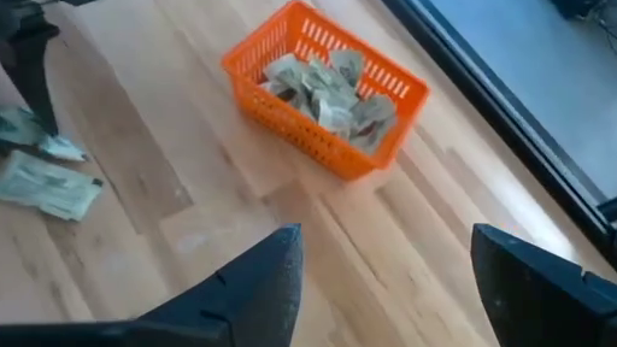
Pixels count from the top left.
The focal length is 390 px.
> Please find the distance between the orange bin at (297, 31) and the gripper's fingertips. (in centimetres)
approx. 30.4 centimeters
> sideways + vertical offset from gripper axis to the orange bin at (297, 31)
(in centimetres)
left 6.5 centimeters, then up 4.9 centimeters
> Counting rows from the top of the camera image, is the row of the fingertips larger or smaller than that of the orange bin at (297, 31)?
larger
